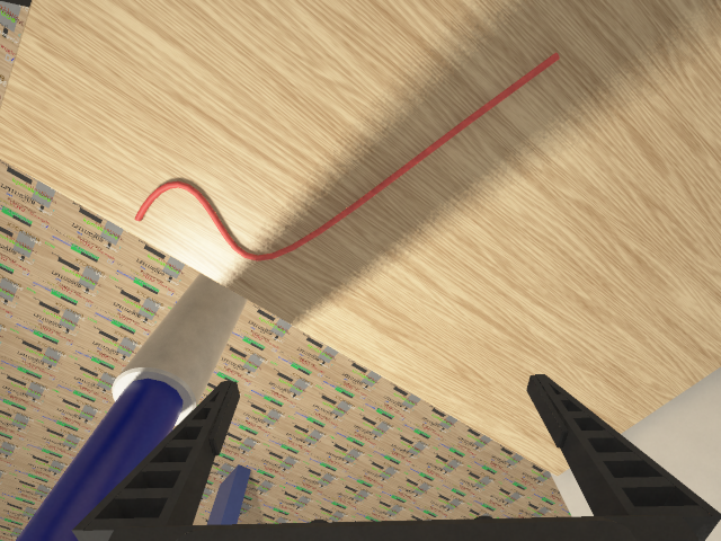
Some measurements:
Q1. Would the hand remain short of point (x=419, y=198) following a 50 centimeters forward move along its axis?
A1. No

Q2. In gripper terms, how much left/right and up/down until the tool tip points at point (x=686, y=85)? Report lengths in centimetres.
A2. Roughly 25.4 centimeters to the right and 9.0 centimeters up.

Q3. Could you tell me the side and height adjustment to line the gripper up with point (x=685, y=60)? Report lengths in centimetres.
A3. Jog 24.7 centimeters to the right and 10.7 centimeters up.

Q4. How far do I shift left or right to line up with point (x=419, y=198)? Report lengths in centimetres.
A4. Estimate: 4.8 centimeters to the right.

